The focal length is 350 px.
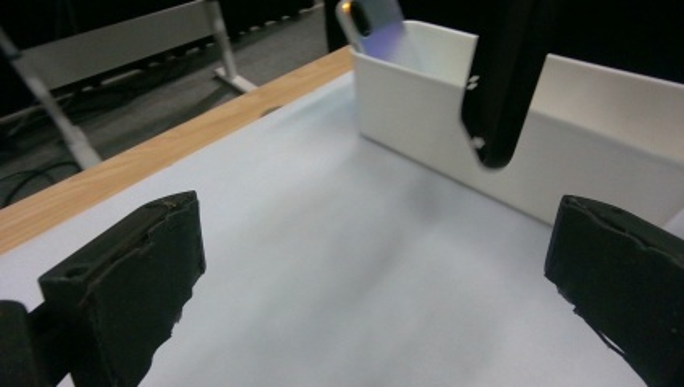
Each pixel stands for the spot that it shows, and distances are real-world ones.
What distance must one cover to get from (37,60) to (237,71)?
0.875 m

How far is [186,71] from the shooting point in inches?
76.68

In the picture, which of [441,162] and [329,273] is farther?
[441,162]

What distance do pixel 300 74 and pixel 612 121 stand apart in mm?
400

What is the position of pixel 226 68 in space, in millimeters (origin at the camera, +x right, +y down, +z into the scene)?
(-579, -631, 1750)

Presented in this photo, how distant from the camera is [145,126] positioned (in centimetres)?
158.9

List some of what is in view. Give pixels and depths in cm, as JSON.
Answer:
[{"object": "phone", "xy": [379, 24], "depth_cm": 32.9}, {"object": "white box", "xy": [452, 121], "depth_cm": 28.6}]

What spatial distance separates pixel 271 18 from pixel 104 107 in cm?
120.7

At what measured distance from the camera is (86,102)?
1.747m

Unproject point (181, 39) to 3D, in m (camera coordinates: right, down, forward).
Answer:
(-0.734, -0.708, 1.591)

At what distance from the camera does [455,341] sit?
22.4 cm

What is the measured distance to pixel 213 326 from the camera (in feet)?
0.779

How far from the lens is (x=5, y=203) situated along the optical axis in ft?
4.147

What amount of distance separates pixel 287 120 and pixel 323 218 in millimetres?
162

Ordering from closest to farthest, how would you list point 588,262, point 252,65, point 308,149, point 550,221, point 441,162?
point 588,262 → point 550,221 → point 441,162 → point 308,149 → point 252,65

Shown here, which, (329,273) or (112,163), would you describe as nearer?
(329,273)

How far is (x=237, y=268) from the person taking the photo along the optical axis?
0.270 metres

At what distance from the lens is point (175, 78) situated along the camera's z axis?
1.902 m
